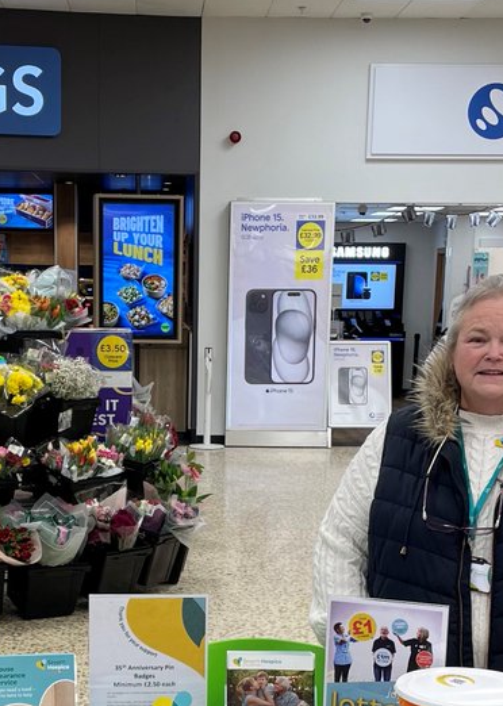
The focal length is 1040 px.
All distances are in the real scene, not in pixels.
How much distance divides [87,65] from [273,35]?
70.0 inches

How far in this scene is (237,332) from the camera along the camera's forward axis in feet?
34.1

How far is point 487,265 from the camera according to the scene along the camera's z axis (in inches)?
344

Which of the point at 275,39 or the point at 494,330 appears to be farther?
the point at 275,39

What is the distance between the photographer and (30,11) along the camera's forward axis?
9.86 metres

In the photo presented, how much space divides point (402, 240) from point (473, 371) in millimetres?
16225

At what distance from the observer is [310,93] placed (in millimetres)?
10406

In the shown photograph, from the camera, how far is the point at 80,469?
194 inches

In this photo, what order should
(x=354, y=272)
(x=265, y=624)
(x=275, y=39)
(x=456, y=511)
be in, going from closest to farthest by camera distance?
1. (x=456, y=511)
2. (x=265, y=624)
3. (x=275, y=39)
4. (x=354, y=272)

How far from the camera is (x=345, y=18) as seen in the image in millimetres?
10316

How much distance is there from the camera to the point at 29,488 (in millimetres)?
5014

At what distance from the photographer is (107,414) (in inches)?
226

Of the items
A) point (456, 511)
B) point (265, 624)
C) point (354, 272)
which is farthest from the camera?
point (354, 272)

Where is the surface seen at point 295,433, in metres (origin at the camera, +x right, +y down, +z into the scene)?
(0.43, 0.82, 10.55)

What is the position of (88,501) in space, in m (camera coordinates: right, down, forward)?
(-0.79, 0.72, 5.00)

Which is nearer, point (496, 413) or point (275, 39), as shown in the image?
point (496, 413)

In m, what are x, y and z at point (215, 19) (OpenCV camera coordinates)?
(-0.37, -3.07, 10.24)

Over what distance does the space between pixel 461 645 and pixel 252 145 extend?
867cm

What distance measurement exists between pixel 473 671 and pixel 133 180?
940 cm

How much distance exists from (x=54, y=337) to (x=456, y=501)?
362 centimetres

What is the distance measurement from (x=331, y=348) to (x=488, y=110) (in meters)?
2.63

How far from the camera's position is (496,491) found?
7.10 feet
